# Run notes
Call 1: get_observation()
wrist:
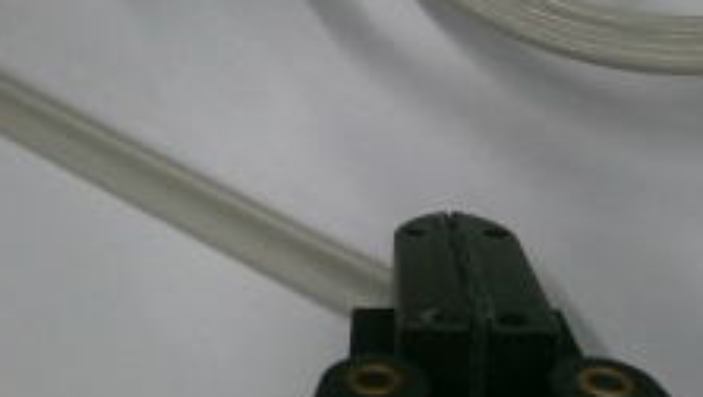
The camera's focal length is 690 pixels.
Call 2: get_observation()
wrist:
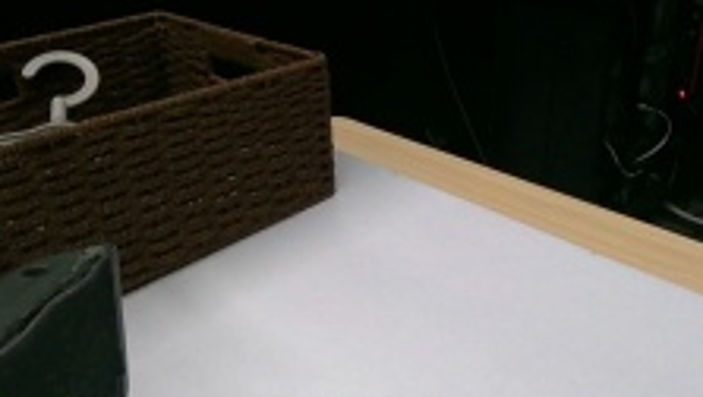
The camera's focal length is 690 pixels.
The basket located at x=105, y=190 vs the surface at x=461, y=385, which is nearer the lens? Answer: The surface at x=461, y=385.
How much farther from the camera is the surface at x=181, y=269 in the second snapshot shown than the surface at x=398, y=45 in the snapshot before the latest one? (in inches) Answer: 14.1 in.
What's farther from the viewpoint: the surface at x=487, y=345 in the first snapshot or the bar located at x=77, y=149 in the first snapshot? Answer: The bar located at x=77, y=149 in the first snapshot.
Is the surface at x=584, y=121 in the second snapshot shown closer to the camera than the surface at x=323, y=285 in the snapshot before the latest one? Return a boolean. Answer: False
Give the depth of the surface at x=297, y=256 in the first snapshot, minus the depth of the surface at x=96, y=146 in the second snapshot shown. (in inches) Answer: -12.5 in.
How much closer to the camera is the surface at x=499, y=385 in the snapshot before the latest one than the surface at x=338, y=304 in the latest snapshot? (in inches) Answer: 15.0 in.
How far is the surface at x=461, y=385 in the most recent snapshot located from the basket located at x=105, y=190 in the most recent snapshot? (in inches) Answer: 9.9 in.
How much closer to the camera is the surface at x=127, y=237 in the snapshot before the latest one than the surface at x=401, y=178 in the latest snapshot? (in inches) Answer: 18.8 in.
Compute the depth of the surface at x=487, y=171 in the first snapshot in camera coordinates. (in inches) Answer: 5.2 in.
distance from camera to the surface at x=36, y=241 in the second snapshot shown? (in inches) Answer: 16.7 in.
